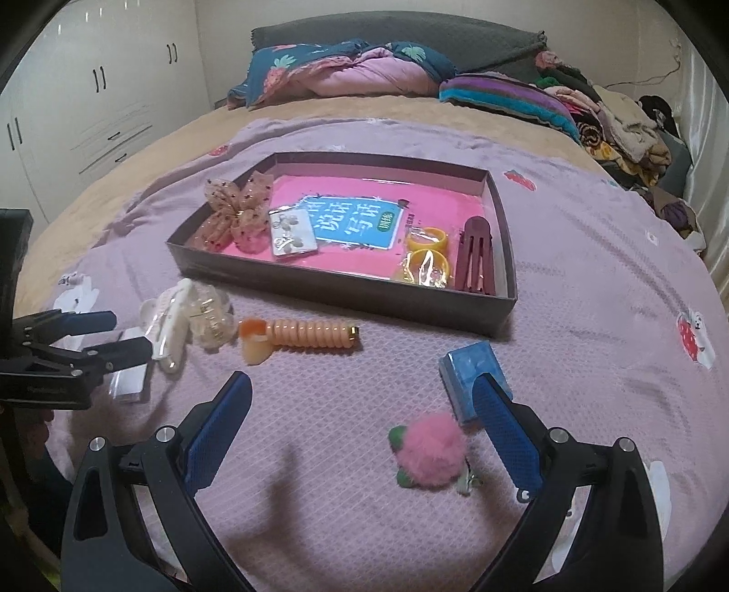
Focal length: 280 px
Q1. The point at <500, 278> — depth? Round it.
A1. Roughly 20 centimetres

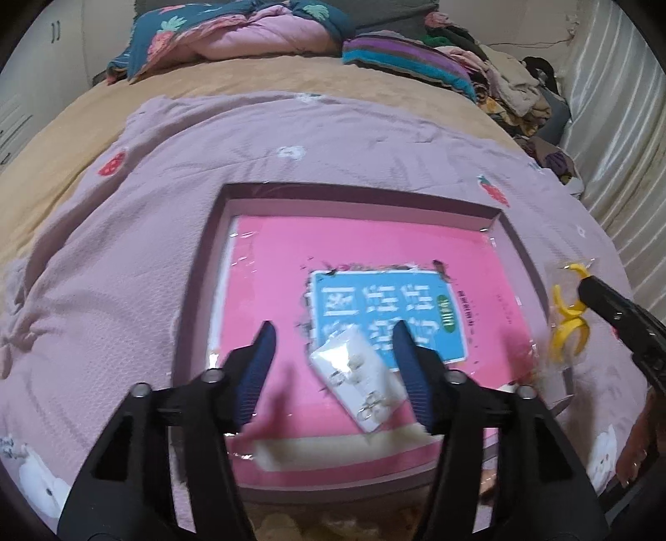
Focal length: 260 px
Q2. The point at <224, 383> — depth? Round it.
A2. Roughly 7 centimetres

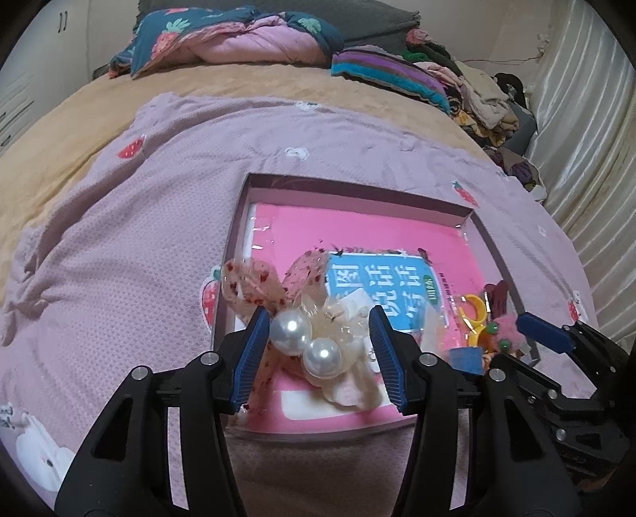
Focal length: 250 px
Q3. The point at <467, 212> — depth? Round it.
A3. Roughly 30 centimetres

